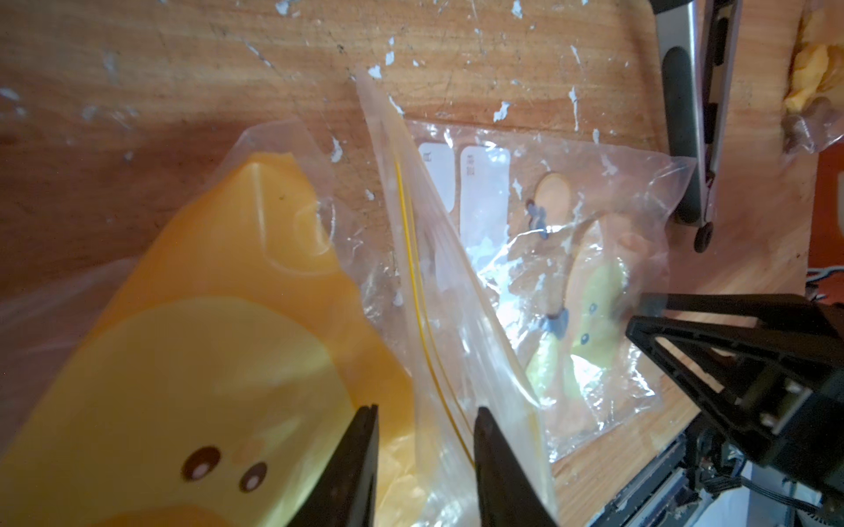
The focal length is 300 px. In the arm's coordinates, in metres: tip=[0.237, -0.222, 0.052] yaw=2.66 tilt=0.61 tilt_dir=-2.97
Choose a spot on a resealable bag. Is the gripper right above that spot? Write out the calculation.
Resealable bag: at (502, 255)
Going straight down, the gripper lands at: (388, 374)
Gap right in the image: about 0.060 m
Gap up in the image: about 0.044 m
Image right, in the arm's axes = (cos(yaw), sin(yaw)) = (cos(2.66), sin(2.66)) = (-0.886, 0.463)
Image up, in the arm's axes = (-sin(yaw), cos(yaw)) = (-0.463, -0.886)
Move = gap right * image right + gap up * image up = 0.060 * (-0.886, 0.463) + 0.044 * (-0.463, -0.886) = (-0.074, -0.011) m
Goal = tip + move = (0.237, -0.222) + (-0.074, -0.011) = (0.163, -0.233) m
Length of the move = sqrt((-0.074)^2 + (-0.011)^2) = 0.075 m
Lined up (within 0.02 m)? 0.075 >= 0.02, so no
